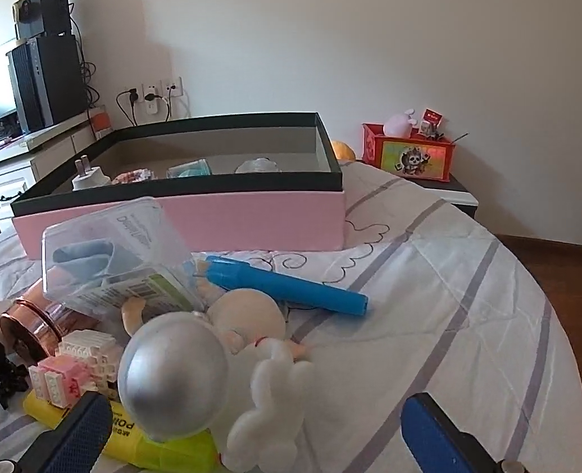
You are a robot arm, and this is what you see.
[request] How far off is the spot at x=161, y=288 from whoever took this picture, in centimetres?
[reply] 13.8 centimetres
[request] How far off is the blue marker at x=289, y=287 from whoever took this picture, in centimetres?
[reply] 18.8 centimetres
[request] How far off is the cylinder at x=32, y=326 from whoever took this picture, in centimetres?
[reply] 13.8 centimetres
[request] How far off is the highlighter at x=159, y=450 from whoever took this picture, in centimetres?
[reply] 10.7 centimetres
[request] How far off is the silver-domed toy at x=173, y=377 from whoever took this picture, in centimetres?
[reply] 10.1 centimetres
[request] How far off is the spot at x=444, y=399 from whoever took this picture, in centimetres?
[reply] 13.8 centimetres
